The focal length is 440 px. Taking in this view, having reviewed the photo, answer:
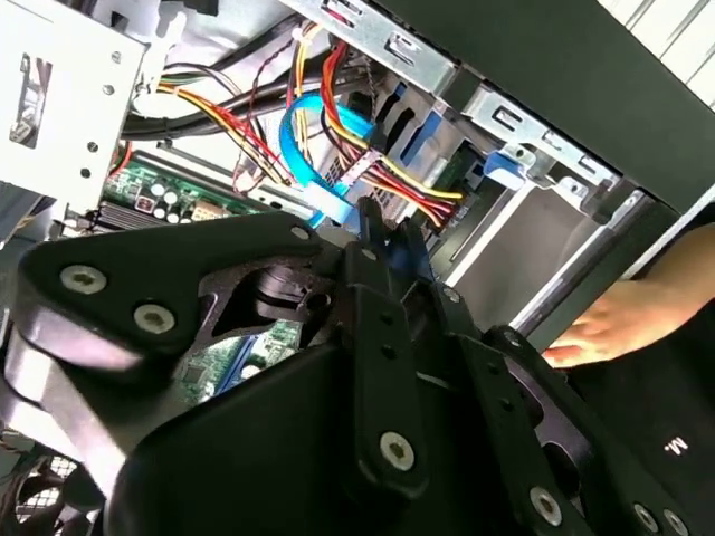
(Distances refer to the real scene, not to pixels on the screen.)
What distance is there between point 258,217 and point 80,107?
74 mm

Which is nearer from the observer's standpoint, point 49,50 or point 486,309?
point 49,50

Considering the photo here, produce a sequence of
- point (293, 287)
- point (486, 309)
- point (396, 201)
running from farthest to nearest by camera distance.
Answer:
point (486, 309) > point (396, 201) > point (293, 287)

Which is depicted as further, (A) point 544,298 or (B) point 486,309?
(B) point 486,309

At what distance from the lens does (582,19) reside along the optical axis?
0.137 metres

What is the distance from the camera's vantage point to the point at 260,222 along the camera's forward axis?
10.8 cm

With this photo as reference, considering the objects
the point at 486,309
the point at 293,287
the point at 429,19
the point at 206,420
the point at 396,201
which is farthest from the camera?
the point at 486,309

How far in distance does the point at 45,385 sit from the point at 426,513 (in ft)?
0.207

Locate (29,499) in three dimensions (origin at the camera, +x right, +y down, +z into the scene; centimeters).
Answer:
(-23.1, 16.5, 30.9)

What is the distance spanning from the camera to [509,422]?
3.21 inches

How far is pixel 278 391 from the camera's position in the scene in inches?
2.94

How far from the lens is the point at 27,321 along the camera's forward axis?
2.58 inches

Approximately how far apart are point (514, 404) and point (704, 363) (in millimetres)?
636

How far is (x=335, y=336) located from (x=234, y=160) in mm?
241

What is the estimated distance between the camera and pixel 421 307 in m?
0.124

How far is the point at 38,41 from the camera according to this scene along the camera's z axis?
0.122 metres

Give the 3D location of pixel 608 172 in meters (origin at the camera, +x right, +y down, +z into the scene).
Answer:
(0.103, -0.038, 0.179)

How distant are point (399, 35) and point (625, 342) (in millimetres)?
438

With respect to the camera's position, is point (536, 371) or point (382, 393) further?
point (536, 371)

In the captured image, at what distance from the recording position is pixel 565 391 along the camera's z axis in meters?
0.110

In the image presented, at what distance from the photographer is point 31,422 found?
0.079 m

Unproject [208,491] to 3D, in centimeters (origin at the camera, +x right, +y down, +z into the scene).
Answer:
(-1.9, 2.9, 5.5)
